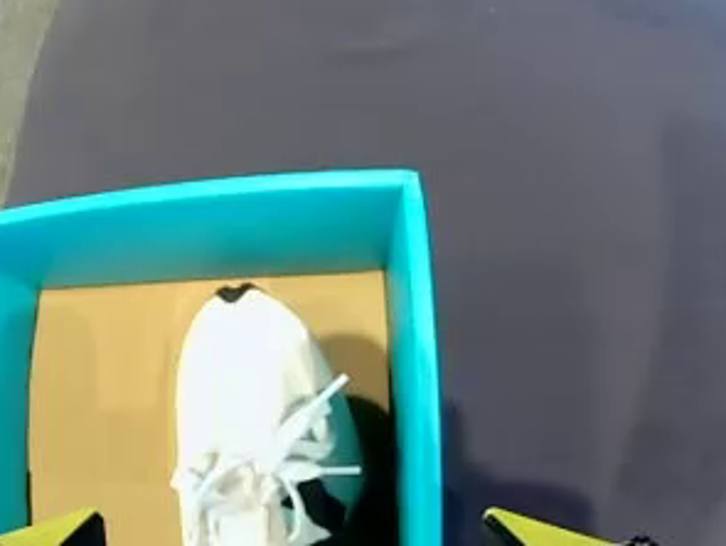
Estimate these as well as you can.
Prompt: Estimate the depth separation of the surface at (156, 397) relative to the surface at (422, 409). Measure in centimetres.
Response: 12.9

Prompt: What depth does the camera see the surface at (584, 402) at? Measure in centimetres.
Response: 34.5

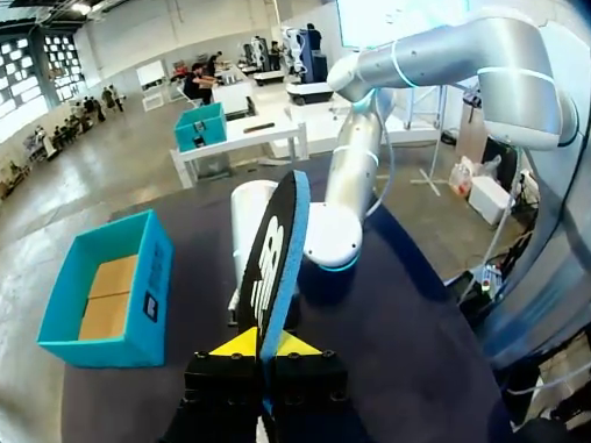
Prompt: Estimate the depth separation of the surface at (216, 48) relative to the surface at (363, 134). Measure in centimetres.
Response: 482.3

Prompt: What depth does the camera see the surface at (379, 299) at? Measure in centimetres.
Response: 49.0

